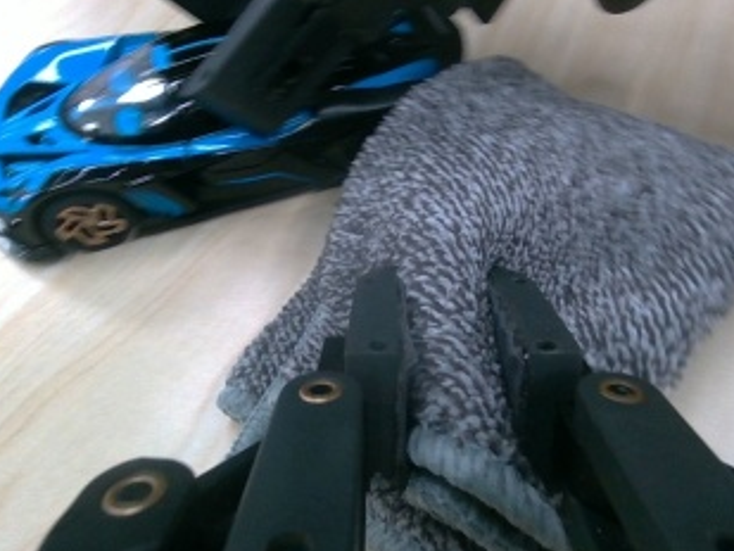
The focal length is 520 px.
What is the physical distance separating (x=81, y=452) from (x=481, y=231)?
4.17 inches

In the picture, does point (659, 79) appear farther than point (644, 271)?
Yes

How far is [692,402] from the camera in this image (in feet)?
0.433

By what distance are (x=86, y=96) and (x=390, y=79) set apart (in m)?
0.090

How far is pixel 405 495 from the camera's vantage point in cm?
8.2

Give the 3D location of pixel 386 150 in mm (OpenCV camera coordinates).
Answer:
(5, -31, 128)

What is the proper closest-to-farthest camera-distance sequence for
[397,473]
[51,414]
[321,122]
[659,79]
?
[397,473] → [51,414] → [321,122] → [659,79]

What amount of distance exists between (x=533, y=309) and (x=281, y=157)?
96mm

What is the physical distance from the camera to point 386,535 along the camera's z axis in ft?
0.279

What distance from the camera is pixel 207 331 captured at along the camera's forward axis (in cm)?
14.2

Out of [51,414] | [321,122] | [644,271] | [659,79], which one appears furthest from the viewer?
[659,79]

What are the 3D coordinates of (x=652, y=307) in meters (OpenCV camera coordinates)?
(0.056, 0.006, 0.098)

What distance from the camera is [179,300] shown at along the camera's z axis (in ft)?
0.482

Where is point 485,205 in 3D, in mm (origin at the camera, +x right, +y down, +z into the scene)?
(25, -15, 106)

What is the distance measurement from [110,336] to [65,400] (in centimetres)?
1.9

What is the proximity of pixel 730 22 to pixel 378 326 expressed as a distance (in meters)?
0.257

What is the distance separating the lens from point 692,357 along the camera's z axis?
0.456 feet

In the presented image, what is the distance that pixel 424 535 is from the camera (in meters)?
0.084

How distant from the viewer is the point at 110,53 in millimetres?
166

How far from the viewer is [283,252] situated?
0.156 metres

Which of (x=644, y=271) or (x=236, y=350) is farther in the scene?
(x=236, y=350)

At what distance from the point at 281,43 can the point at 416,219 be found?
56 millimetres

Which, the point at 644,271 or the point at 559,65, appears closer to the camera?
the point at 644,271
